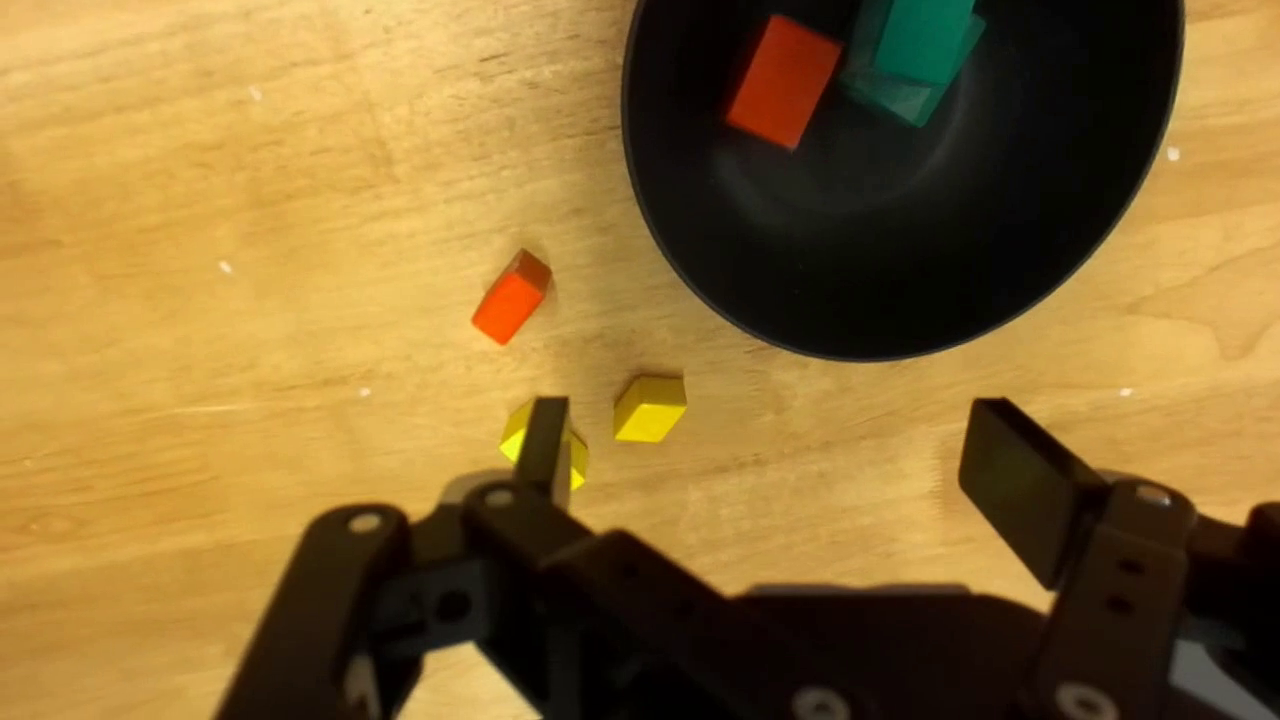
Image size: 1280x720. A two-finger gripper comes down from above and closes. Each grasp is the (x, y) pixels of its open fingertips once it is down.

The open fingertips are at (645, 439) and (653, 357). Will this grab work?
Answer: Yes

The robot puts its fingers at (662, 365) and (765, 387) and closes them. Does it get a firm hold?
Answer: No

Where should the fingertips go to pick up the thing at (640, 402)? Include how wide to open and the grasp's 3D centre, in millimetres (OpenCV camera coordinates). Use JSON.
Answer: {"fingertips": [[651, 338], [657, 454]], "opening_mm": 58, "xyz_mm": [5, 15, 328]}

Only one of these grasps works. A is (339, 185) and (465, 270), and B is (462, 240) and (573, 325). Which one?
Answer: B

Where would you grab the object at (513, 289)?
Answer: [[477, 259], [554, 316]]

